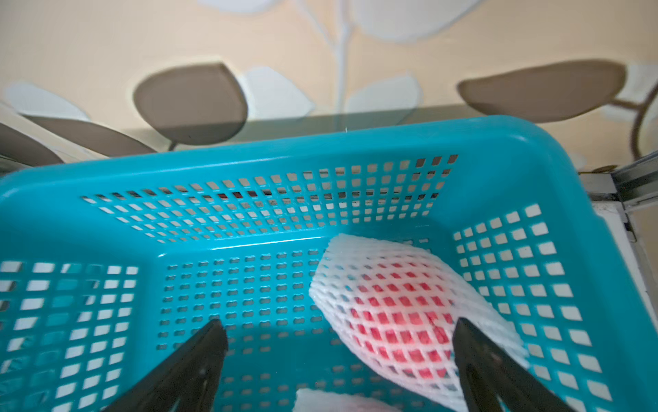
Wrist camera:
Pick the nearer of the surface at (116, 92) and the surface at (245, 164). the surface at (245, 164)
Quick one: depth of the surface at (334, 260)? 6.5 inches
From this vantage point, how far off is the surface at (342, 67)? 5.6 inches
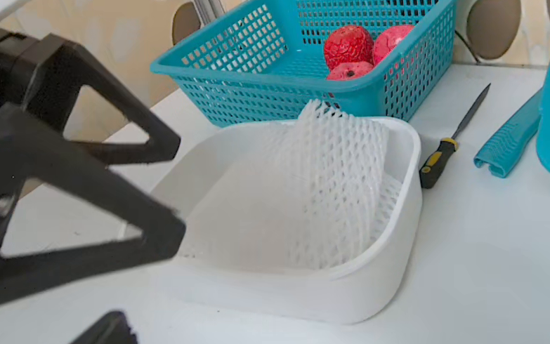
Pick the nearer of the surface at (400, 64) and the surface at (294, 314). the surface at (294, 314)
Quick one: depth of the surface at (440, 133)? 18.7 inches
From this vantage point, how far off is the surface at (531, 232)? 13.6 inches
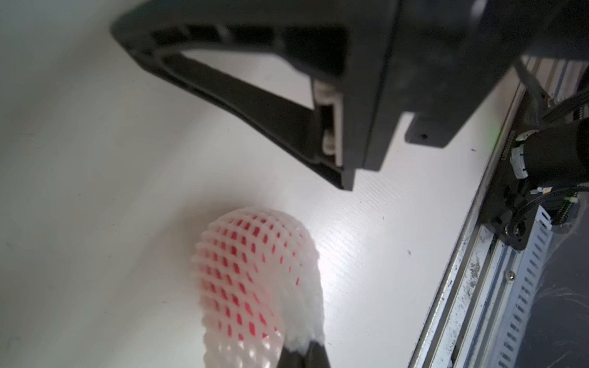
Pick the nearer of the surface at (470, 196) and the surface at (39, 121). the surface at (39, 121)
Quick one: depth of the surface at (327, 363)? 3.0 inches
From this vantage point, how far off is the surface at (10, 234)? 6.5 inches
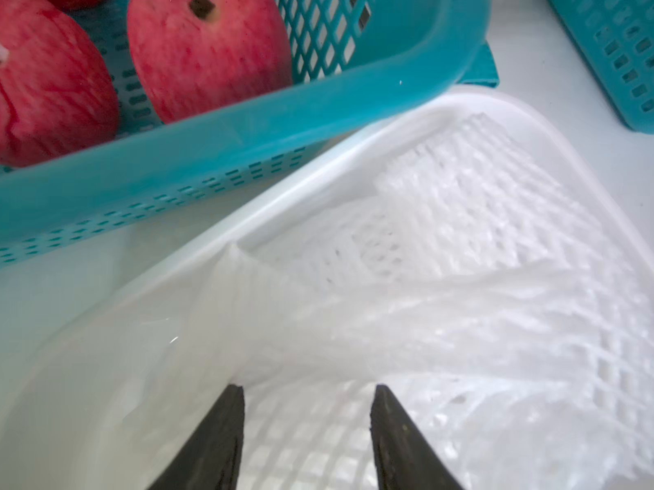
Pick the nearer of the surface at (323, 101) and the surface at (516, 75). the surface at (323, 101)
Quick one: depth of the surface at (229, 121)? 2.4 inches
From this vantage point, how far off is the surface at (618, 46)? 7.5 inches
